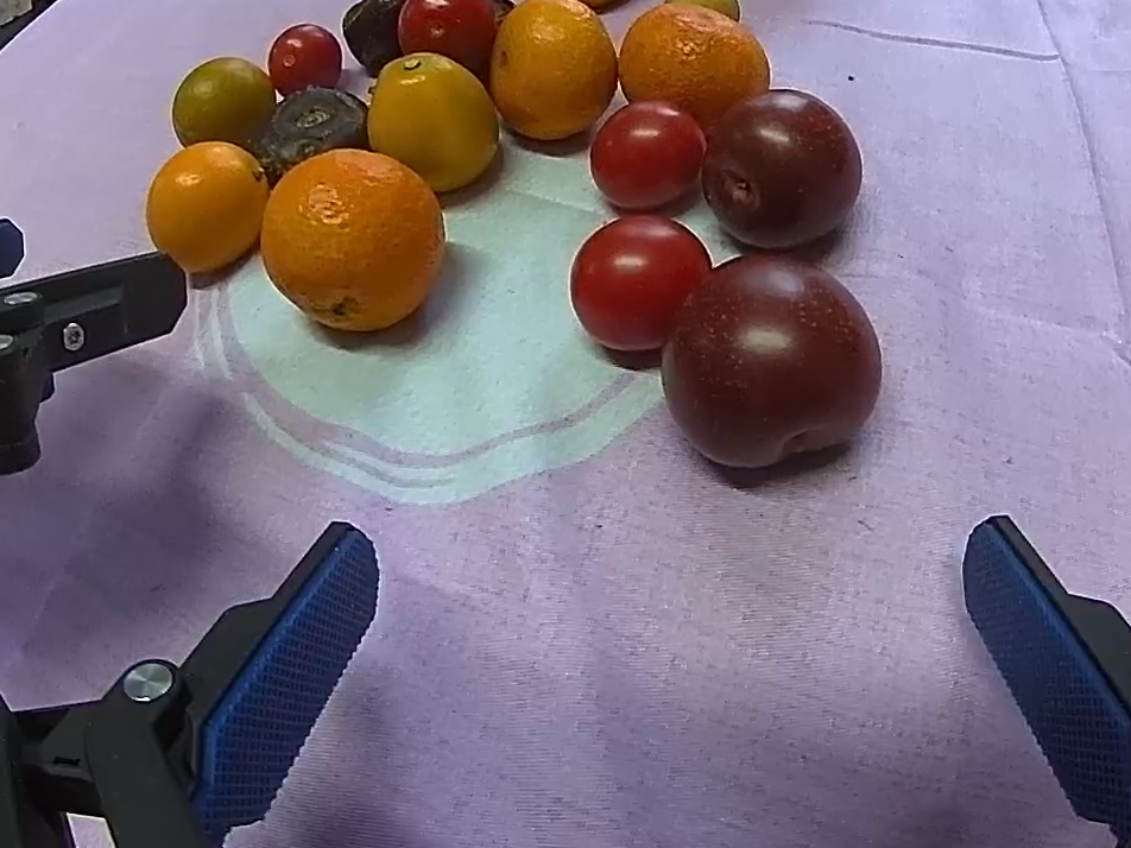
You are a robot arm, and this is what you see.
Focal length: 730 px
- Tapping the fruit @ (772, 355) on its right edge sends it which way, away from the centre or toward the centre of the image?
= toward the centre
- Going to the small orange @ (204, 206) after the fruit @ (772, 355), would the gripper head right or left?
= left
